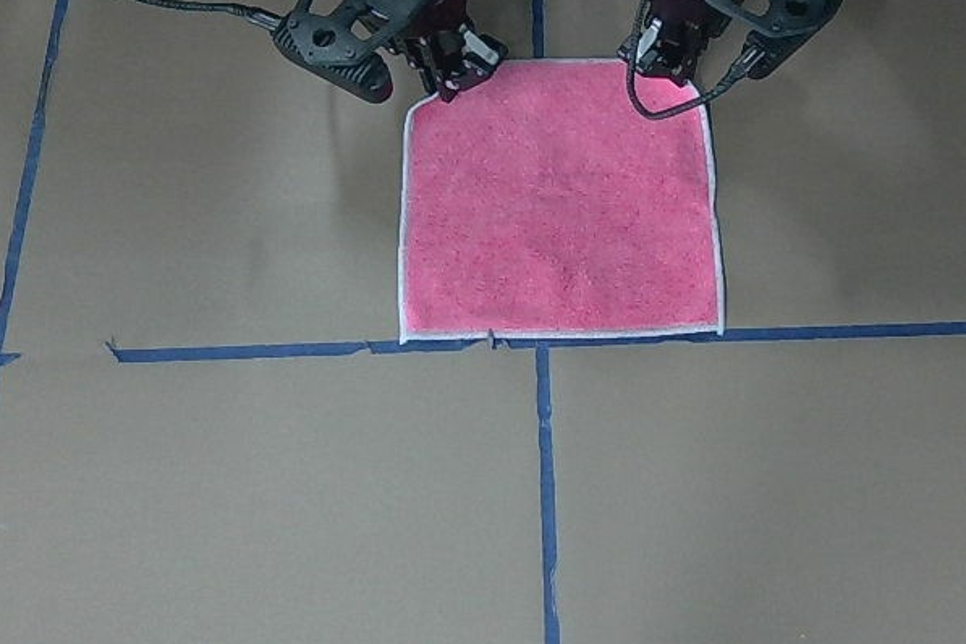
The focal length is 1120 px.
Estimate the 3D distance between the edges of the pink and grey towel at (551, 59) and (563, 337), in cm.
23.6
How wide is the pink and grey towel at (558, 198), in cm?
24.9
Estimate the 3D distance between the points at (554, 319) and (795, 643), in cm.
28.1
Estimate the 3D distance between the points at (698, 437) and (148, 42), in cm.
54.8
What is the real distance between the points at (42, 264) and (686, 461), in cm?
50.2
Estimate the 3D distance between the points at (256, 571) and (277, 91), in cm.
37.6
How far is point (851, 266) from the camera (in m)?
0.874
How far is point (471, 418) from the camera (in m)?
0.810
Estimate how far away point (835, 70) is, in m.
0.941
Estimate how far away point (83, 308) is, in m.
0.828
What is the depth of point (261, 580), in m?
0.759
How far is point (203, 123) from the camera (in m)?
0.891
